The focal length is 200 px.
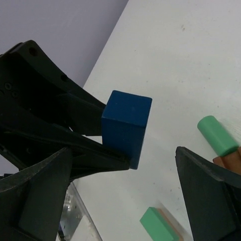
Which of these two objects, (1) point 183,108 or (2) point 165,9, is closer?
(1) point 183,108

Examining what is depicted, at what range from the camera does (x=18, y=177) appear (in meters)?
0.091

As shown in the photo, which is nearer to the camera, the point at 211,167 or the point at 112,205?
the point at 211,167

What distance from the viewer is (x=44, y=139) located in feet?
0.484

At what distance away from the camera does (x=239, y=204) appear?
0.214 feet

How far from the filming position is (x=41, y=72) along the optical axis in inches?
6.77

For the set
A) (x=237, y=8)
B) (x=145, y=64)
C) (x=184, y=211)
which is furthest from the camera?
(x=145, y=64)

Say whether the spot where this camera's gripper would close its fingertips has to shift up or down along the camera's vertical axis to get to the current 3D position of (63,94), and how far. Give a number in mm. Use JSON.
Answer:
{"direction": "up", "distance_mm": 44}

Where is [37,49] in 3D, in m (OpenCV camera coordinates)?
(-0.073, -0.062, 0.176)

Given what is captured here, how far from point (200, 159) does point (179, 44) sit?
0.375m

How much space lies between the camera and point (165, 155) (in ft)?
1.142

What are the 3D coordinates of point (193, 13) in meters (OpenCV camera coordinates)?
(0.159, -0.235, 0.427)

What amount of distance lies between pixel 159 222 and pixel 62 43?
0.587 m

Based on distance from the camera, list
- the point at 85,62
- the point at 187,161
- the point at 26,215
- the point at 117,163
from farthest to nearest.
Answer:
1. the point at 85,62
2. the point at 117,163
3. the point at 187,161
4. the point at 26,215

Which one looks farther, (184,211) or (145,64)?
(145,64)

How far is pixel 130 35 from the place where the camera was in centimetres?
59.5

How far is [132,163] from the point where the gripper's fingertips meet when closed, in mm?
26

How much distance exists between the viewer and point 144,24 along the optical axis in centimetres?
55.8

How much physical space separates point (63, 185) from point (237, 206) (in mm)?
100

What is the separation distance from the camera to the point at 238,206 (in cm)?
6.6

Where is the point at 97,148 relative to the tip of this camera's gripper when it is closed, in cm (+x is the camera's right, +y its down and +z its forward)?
(-2.2, 0.2, 0.5)

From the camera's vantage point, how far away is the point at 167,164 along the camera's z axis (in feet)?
1.115

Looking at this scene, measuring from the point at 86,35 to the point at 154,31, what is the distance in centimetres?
26.1

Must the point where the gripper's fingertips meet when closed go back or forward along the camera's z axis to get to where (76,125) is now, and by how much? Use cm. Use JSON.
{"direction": "forward", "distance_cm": 5.9}

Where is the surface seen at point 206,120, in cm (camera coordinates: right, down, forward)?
(12.7, 0.0, 28.6)

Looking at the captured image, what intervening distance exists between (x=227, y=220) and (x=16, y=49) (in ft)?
0.612

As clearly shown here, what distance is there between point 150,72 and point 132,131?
0.348m
